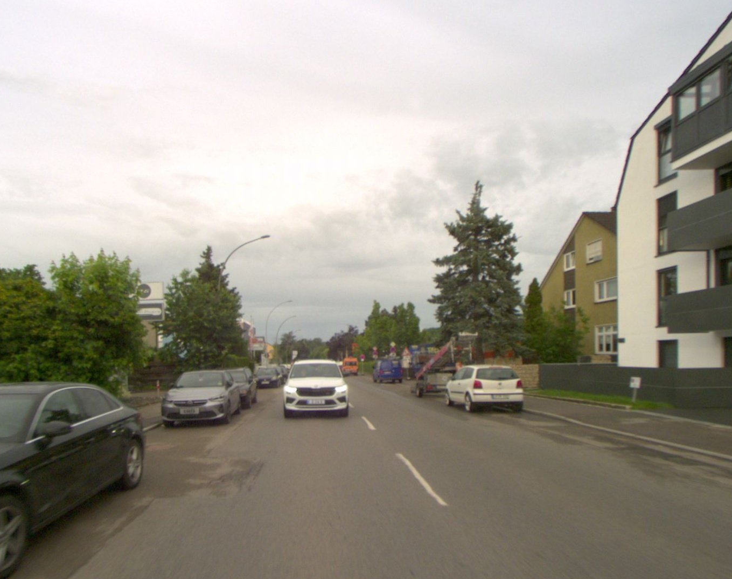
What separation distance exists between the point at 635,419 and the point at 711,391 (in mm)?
3306

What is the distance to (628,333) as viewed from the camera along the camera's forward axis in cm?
2286

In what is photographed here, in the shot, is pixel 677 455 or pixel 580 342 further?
pixel 580 342

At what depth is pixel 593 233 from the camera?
34356 mm

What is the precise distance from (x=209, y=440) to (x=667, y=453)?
8935 mm

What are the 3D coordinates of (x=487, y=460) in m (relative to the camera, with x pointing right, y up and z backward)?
(2.02, -2.92, -8.29)

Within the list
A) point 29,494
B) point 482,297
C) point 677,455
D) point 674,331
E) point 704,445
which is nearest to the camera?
point 29,494

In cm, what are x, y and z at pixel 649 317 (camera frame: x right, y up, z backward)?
(1134, -134, -2157)

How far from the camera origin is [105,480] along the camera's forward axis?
4.76 m

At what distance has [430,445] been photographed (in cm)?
961

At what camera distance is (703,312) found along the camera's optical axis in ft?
55.4

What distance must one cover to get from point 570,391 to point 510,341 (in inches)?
365

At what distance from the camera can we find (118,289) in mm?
13171

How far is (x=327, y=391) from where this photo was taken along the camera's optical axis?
13956 mm

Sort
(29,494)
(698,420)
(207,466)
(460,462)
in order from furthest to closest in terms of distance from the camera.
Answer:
(698,420) → (460,462) → (207,466) → (29,494)

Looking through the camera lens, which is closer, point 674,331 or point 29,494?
point 29,494

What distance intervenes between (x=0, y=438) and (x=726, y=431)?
1325 centimetres

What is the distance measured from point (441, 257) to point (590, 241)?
10.0 metres

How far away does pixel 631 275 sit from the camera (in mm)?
22949

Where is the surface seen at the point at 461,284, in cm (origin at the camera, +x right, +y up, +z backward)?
(575, 7, -3220)

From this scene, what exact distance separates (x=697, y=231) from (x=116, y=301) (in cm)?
1803

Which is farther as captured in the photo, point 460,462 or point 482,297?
point 482,297

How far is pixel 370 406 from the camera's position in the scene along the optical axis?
1839 centimetres
